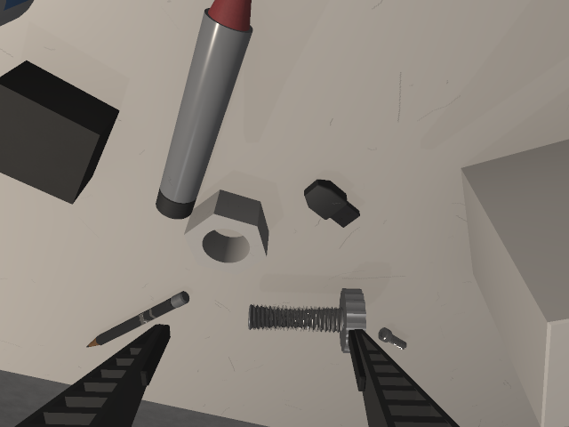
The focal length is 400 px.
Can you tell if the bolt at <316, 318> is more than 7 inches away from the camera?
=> Yes.
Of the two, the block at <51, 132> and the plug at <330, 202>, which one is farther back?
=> plug
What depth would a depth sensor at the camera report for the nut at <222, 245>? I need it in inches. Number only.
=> 8.8
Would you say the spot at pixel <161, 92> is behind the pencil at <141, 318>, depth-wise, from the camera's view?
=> No.
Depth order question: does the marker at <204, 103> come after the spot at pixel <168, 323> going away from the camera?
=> No.
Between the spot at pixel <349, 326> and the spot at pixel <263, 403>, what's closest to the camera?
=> spot at pixel <349, 326>
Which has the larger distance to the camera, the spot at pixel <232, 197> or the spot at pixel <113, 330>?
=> spot at pixel <113, 330>
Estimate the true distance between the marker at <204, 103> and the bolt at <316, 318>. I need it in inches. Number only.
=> 5.6
